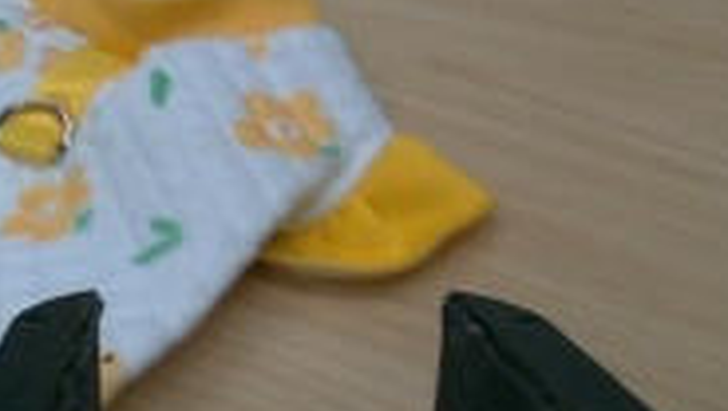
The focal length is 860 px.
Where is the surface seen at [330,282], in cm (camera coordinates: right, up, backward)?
(-0.9, -1.9, -21.6)

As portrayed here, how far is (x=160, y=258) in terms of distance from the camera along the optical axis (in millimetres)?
200

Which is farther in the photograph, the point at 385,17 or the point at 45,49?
the point at 385,17

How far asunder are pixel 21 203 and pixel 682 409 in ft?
0.55

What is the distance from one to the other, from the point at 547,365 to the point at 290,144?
0.482 feet

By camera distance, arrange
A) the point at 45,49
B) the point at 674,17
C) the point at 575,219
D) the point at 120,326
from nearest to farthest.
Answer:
1. the point at 120,326
2. the point at 575,219
3. the point at 45,49
4. the point at 674,17

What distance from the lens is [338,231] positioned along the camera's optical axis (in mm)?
222

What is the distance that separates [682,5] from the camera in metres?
0.32

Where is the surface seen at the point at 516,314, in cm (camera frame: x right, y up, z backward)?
(1.6, -1.2, -9.9)

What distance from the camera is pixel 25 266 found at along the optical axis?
0.664ft

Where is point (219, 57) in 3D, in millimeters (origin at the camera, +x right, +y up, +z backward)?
(-41, 42, -244)

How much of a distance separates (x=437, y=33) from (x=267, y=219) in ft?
0.40

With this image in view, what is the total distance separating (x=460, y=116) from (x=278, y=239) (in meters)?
0.08

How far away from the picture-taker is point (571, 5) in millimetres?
316

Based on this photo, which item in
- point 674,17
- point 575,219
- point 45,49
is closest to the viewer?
point 575,219

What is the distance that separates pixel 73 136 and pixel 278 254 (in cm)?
7.2

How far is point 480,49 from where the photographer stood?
0.29 metres

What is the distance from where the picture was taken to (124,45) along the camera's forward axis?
0.27 m

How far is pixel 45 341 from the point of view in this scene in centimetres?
8.4

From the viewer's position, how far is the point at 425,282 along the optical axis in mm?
218

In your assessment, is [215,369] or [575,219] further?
[575,219]

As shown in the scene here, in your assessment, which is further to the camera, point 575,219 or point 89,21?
point 89,21
